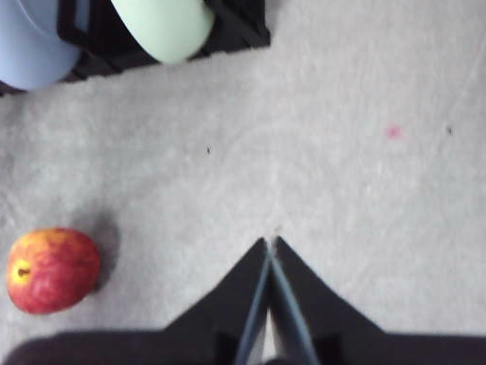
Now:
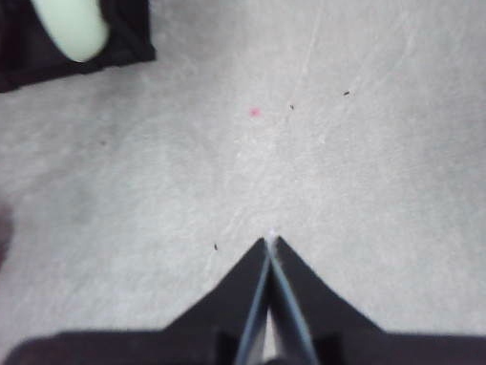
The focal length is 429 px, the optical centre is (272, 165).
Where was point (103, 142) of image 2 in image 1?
[209, 150]
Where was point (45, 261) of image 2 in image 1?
[150, 276]
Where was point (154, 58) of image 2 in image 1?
[268, 45]
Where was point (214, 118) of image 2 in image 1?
[339, 135]
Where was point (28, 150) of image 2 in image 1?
[132, 148]
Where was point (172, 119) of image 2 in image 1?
[286, 130]
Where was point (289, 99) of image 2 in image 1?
[446, 118]
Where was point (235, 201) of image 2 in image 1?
[360, 250]
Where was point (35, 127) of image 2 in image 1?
[139, 122]
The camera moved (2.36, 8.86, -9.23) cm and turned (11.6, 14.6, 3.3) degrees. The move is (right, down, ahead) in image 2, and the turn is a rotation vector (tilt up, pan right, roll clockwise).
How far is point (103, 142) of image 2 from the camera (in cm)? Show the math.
In image 1: (209, 150)
Lens distortion: small
Corrected for the turn = (209, 150) rotated by (-11.6, -14.6, -3.3) degrees = (90, 248)
Shift in y = 248 − 142 = 106 px
Pixels from centre = 248 − 165 = 83 px
Depth = (focal length × move down − pixels from centre × move ahead) / shift = (429 × 8.86 − 83 × (-9.23)) / 106 = (3800.94 − (-766.09)) / 106 = 4567.03 / 106 = 43.1 cm
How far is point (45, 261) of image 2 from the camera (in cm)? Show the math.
In image 1: (150, 276)
Lens distortion: small
Corrected for the turn = (150, 276) rotated by (-11.6, -14.6, -3.3) degrees = (13, 408)
Shift in y = 408 − 261 = 147 px
Pixels from centre = 408 − 165 = 243 px
Depth = (focal length × move down − pixels from centre × move ahead) / shift = (429 × 8.86 − 243 × (-9.23)) / 147 = (3800.94 − (-2242.89)) / 147 = 6043.83 / 147 = 41.1 cm
